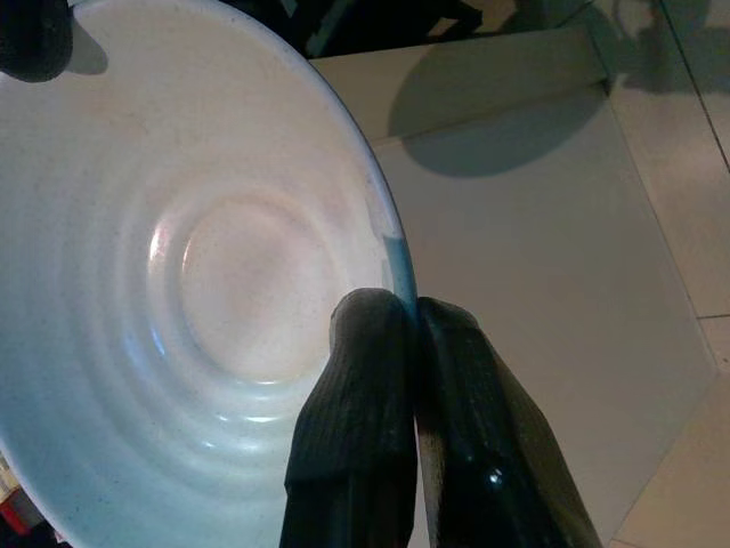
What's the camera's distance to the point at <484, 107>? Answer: 556 mm
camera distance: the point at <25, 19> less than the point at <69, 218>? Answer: yes
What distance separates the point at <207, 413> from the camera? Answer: 164 mm
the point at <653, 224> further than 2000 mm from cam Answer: no
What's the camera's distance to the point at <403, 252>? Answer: 94 mm
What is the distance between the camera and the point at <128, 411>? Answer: 167 mm
